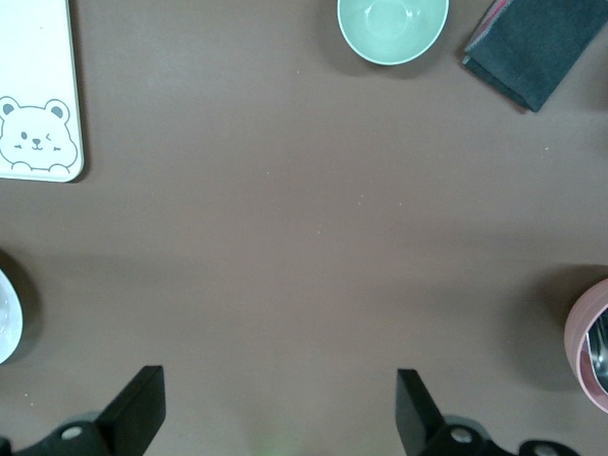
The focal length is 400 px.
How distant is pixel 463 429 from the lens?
0.104 meters

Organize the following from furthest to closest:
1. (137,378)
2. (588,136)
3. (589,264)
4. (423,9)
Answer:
(589,264) > (588,136) > (423,9) > (137,378)

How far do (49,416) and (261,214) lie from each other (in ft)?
1.729

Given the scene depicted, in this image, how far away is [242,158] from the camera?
0.537 metres

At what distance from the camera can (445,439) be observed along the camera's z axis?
10.2 centimetres

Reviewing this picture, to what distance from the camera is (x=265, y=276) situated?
0.575m

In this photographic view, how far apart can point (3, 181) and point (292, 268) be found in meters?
0.441

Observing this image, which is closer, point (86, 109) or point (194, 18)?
point (194, 18)

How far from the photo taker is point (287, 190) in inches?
21.32

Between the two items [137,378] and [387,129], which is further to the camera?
[387,129]

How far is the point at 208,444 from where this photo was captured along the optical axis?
25.95 inches

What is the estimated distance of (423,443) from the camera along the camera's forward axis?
0.112m

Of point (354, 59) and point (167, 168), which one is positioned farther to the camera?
point (167, 168)

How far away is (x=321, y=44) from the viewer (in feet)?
1.618

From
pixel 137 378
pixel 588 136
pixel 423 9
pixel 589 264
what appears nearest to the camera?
pixel 137 378

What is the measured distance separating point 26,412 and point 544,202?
888mm

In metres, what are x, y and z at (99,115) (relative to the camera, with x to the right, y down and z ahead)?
(-0.279, -0.153, 0.542)

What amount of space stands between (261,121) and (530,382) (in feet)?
1.783

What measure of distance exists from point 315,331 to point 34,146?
18.96 inches

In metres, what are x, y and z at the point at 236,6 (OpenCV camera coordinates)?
(-0.084, -0.275, 0.492)

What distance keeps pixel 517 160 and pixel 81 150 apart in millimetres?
589

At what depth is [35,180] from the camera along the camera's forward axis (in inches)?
22.50

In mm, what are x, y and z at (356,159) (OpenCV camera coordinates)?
(70, -90, 523)
